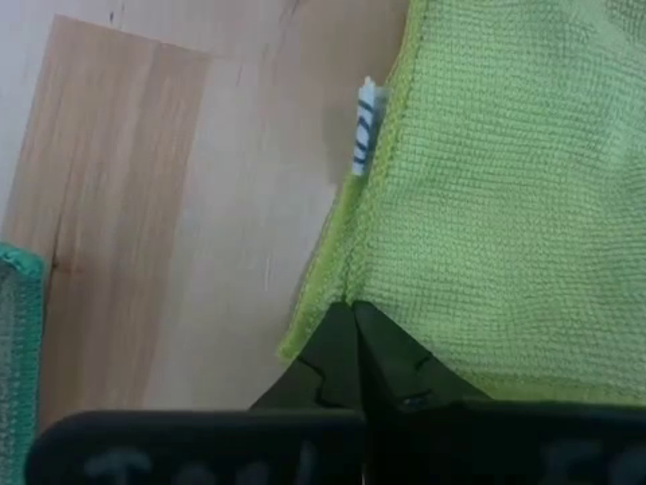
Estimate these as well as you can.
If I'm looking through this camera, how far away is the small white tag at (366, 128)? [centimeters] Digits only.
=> 10.4
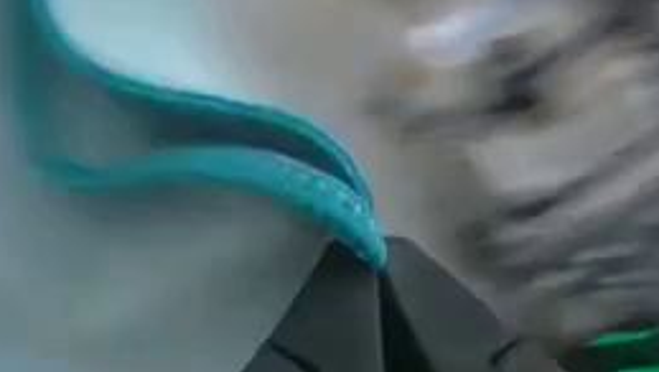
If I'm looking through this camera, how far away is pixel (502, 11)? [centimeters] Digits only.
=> 301.5
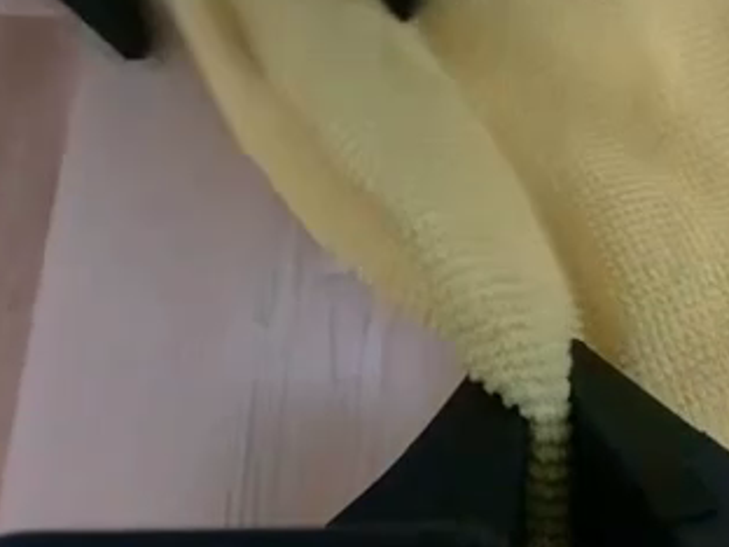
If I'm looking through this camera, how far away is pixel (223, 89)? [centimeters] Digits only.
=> 13.7
